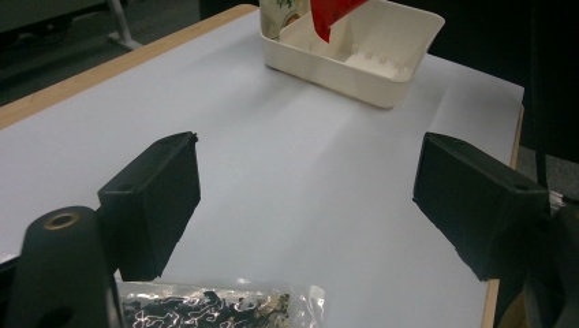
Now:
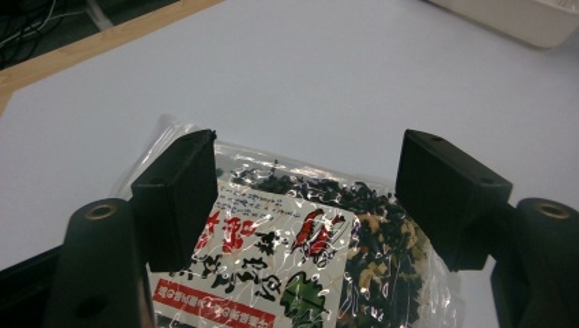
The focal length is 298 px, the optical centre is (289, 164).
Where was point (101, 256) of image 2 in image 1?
on the gripper
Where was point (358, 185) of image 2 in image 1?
[207, 295]
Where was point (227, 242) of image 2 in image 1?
out of view
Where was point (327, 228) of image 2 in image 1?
out of view
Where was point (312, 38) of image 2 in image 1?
[172, 126]
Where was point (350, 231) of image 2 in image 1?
out of view
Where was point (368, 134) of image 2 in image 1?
[226, 226]
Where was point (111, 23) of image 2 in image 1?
out of view
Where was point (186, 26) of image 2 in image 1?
[26, 129]
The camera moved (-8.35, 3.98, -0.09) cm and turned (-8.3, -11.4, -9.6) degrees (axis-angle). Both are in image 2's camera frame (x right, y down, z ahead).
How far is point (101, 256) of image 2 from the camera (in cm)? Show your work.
Match in image 1: it moves with the camera, so can't triangulate
Depth by eye ≈ 5.8 cm
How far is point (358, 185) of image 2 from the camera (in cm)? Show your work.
Match in image 1: (207, 295)
Lens distortion: small
With the camera's turn undone = (207, 295) rotated by (8.3, 11.4, 9.6) degrees = (255, 233)
Disparity in x = 255 - 358 = -103 px
Pixels from centre = 255 - 289 = -34 px
Depth = (focal length * move right - pixels from centre * move ahead) / disparity = (298 * (-8.35) - (-34) * (-0.09)) / (-103) = (-2488.3 - 3.06) / (-103) = -2491.36 / (-103) = 24.2 cm
